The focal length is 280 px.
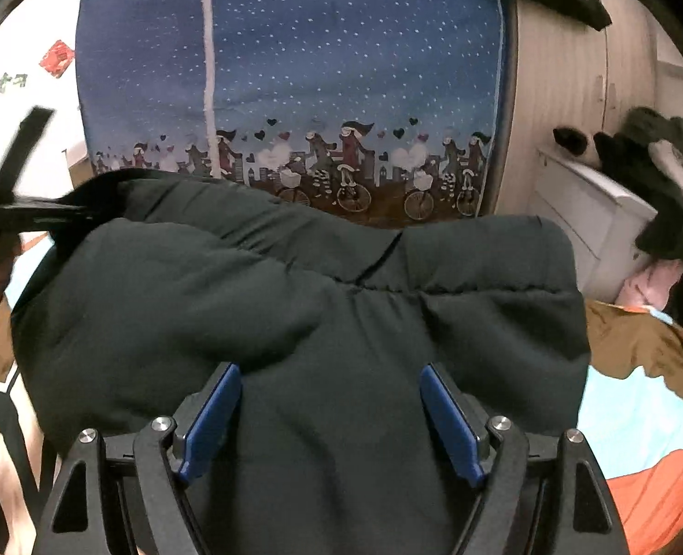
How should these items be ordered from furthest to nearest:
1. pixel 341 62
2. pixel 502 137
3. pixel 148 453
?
1. pixel 502 137
2. pixel 341 62
3. pixel 148 453

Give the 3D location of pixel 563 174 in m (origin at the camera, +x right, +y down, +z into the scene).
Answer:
(0.585, -0.277, 0.538)

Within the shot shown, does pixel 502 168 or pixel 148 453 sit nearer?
pixel 148 453

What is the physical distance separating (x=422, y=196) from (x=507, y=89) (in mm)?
445

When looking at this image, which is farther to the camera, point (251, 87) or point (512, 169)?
point (512, 169)

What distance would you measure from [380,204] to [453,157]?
260mm

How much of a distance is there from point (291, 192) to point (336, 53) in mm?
418

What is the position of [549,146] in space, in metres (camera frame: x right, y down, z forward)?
(0.627, -0.400, 0.615)

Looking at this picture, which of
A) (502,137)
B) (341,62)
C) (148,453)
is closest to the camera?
(148,453)

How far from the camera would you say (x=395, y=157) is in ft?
2.31

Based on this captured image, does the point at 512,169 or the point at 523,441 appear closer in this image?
the point at 523,441

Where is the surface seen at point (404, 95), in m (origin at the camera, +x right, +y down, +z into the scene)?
(0.163, -0.463, 0.600)

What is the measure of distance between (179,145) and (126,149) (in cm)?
29.1

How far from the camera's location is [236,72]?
581 mm

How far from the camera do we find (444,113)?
2.059 ft

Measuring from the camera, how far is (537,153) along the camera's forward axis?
659 mm

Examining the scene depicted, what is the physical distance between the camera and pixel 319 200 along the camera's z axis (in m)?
0.80

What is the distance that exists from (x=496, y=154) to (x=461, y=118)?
0.558 ft

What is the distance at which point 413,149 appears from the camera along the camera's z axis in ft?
2.27

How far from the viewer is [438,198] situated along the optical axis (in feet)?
2.58

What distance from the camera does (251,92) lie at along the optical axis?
61.1cm

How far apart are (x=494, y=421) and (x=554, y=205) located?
791 millimetres

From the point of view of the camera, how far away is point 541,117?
588mm
